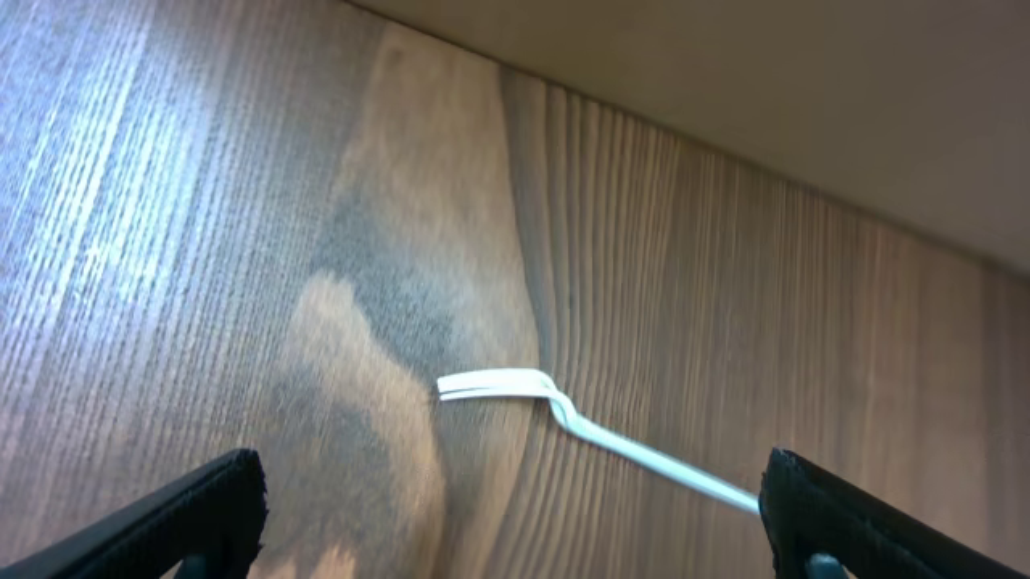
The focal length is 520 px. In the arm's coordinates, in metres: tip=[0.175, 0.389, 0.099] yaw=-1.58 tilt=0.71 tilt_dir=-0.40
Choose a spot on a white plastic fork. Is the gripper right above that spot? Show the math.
White plastic fork: at (523, 383)
Where the gripper would land: (420, 429)
Error right in the picture ≈ 0.041 m
Error up in the picture ≈ 0.018 m
Picture right, in the arm's axes = (cos(yaw), sin(yaw)) = (cos(-1.58), sin(-1.58)) = (-0.009, -1.000)
Picture up, in the arm's axes = (-sin(yaw), cos(yaw)) = (1.000, -0.009)
Move = error right × picture right + error up × picture up = 0.041 × (-0.009, -1.000) + 0.018 × (1.000, -0.009) = (0.018, -0.041) m
Target = tip + move = (0.175, 0.389) + (0.018, -0.041) = (0.193, 0.348) m
Length of the move = √(0.018² + (-0.041)²) = 0.045 m
Lined up (within 0.02 m)? 0.045 ≥ 0.02, so no
